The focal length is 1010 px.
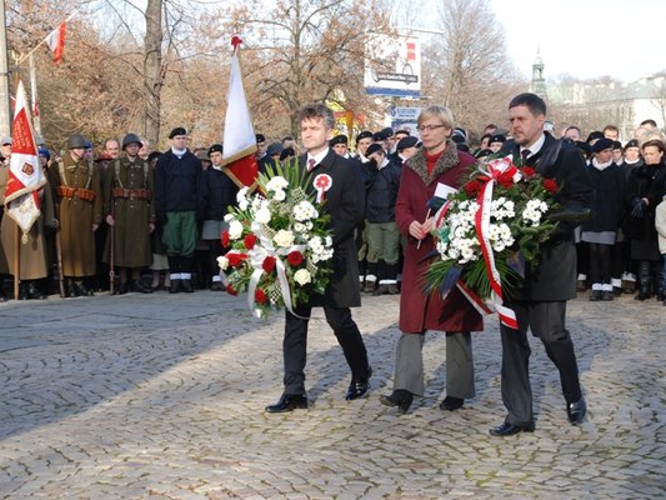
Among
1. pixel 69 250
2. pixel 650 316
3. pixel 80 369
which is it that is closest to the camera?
pixel 80 369

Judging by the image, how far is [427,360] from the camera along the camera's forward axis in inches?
376

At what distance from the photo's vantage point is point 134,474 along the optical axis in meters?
5.72

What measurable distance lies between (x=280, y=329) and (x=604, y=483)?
6.34m

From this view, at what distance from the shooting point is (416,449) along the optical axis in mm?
6313

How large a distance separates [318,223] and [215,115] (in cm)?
2763

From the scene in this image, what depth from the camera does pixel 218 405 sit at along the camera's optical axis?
7.62 metres

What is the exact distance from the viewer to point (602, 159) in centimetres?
1475

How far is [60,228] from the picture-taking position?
14.9 metres

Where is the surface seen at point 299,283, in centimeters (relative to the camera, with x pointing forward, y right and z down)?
(704, -23, 23)

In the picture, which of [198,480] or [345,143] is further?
[345,143]

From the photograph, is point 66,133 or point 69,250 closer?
point 69,250

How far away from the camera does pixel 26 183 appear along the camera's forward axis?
45.6 feet

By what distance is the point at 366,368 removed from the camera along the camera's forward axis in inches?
305

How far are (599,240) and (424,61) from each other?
4633 cm

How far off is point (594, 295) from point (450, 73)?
147ft

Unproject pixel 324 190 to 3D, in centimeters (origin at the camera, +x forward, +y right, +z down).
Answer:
(737, -6, -43)

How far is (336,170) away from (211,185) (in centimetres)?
864

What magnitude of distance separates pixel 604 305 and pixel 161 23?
13.6 meters

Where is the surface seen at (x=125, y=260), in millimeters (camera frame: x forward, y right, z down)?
(15453, -3169, 162)

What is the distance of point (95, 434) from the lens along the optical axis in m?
6.76

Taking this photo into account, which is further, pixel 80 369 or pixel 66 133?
pixel 66 133

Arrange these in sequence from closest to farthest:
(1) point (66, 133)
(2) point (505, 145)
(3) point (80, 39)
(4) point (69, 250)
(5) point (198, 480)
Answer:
1. (5) point (198, 480)
2. (2) point (505, 145)
3. (4) point (69, 250)
4. (3) point (80, 39)
5. (1) point (66, 133)
